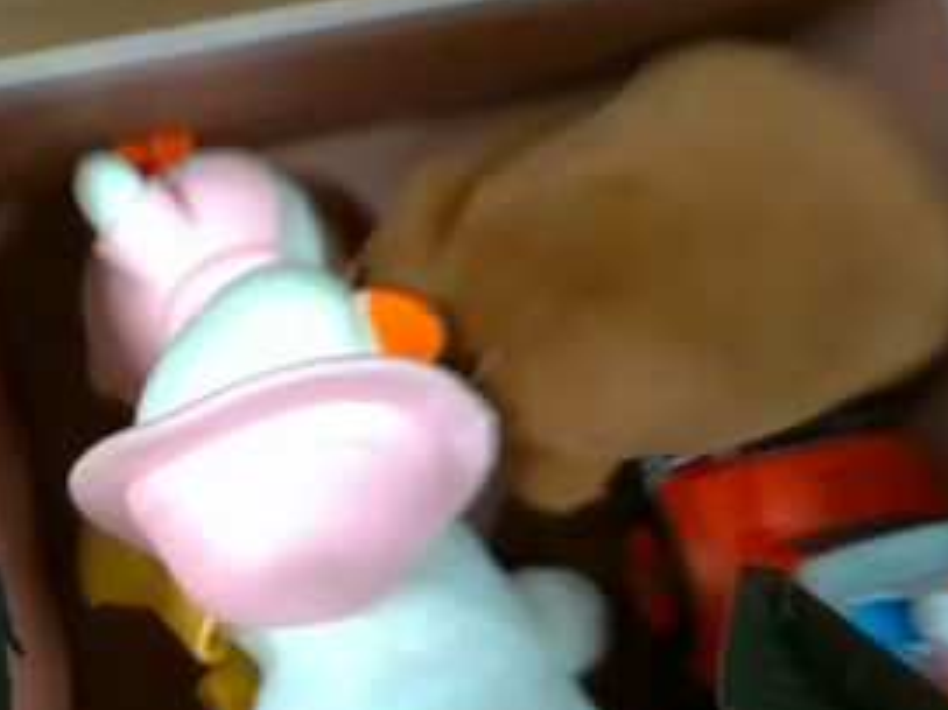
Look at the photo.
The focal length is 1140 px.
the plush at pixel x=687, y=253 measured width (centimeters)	8
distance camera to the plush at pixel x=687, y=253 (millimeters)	186
